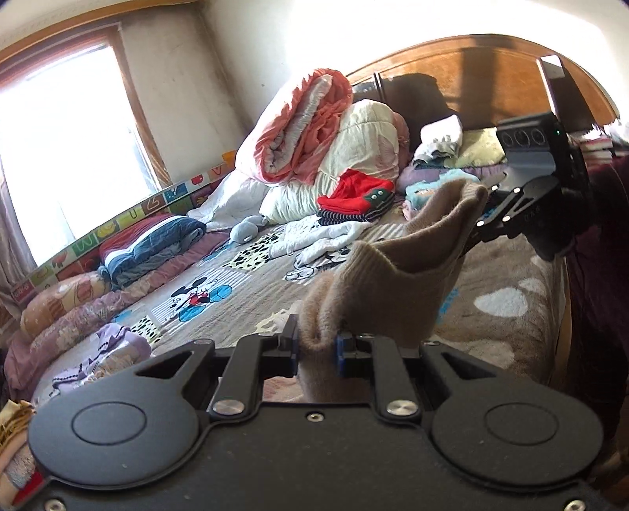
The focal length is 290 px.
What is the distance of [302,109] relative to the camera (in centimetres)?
106.1

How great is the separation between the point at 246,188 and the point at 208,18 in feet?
5.346

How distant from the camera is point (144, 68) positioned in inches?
58.36

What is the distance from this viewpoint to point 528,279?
35.9cm

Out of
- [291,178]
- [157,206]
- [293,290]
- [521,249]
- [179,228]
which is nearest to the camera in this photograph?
[521,249]

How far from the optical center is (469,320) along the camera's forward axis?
35.0 cm

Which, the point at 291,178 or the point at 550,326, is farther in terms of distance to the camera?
the point at 291,178

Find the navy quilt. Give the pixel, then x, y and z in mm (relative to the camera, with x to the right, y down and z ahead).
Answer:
(157, 244), at (-759, -46, 1259)

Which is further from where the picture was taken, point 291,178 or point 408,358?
point 291,178

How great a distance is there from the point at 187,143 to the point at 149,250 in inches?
36.09

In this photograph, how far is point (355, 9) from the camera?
104.9 centimetres

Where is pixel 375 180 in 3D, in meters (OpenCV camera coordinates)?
(0.193, -0.237, 0.911)

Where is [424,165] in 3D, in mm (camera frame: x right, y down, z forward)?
(355, -289, 882)

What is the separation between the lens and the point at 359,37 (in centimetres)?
113.6

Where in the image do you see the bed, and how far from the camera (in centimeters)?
(507, 314), 32.7 centimeters

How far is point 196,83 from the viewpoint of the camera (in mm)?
1764

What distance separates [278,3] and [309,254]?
159.6cm

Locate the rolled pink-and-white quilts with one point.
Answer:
(314,130)

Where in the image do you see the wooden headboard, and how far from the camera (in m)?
(471,79), 0.859 m

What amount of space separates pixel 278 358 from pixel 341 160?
3.218 ft

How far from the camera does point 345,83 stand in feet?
3.499
